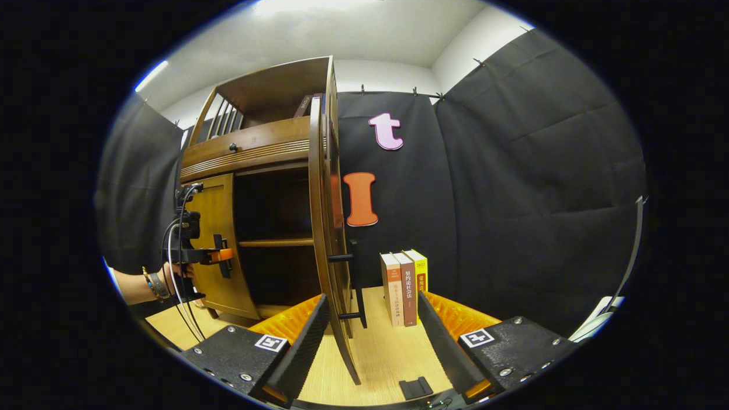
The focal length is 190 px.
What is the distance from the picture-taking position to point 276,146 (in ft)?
1.243

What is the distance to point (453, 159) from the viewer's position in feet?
2.804

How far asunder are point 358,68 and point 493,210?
5.073 ft

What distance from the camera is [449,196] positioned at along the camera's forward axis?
0.839 m

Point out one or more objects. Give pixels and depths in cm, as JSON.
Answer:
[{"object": "wooden table", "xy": [386, 350], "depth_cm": 32.5}]

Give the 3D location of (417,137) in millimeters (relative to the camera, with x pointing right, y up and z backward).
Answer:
(275, 403, -895)

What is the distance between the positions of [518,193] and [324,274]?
0.692 m

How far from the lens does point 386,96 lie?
0.938 metres

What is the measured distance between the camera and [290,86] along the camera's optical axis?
0.600 m

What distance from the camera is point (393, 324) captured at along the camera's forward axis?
43.8 cm

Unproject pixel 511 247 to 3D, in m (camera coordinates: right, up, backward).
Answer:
(0.540, -0.173, -0.517)

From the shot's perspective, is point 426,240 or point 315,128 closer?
point 315,128

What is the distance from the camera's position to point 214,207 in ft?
1.217

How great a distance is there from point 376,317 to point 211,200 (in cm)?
62.7

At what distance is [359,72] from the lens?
1162 millimetres

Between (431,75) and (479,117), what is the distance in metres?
1.363

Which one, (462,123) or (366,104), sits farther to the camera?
(366,104)
